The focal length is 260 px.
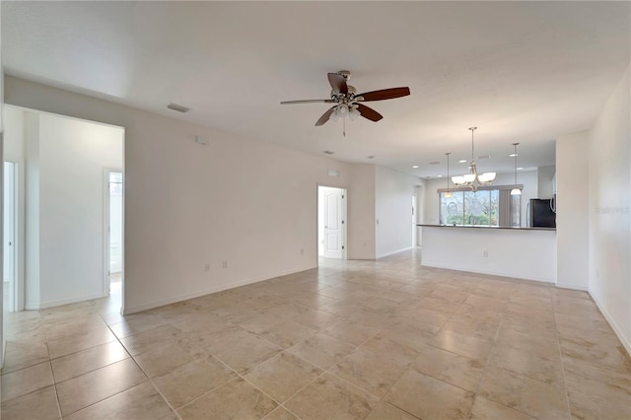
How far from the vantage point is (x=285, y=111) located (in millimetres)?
3637

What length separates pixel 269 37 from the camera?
82.1 inches

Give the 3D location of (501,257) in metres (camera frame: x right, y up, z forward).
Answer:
(4.07, -1.05, 5.69)

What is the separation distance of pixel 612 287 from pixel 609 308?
0.99 feet

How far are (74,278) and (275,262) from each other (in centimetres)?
323

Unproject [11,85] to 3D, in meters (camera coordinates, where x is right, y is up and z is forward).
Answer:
(-3.18, 1.30, 2.72)

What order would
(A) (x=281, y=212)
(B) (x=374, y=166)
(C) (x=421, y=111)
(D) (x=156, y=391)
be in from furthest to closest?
(B) (x=374, y=166) > (A) (x=281, y=212) > (C) (x=421, y=111) > (D) (x=156, y=391)

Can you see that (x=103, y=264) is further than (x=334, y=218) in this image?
No

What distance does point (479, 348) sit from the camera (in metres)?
2.63

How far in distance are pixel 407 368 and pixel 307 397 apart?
3.10 ft

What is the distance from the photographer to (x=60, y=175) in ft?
12.7

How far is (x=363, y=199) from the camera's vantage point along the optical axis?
753 cm

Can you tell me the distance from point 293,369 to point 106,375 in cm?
160

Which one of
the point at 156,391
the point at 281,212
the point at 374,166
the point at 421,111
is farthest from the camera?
the point at 374,166

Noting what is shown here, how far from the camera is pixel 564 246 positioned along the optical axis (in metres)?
4.68

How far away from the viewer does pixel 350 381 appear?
2127 mm

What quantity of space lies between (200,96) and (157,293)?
283cm

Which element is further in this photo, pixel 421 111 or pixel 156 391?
pixel 421 111

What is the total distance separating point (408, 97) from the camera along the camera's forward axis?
3.11 meters

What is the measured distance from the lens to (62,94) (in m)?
3.04

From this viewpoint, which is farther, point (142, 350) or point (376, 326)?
point (376, 326)

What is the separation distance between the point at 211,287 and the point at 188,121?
108 inches

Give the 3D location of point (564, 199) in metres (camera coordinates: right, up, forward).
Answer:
(4.46, 0.19, 4.65)
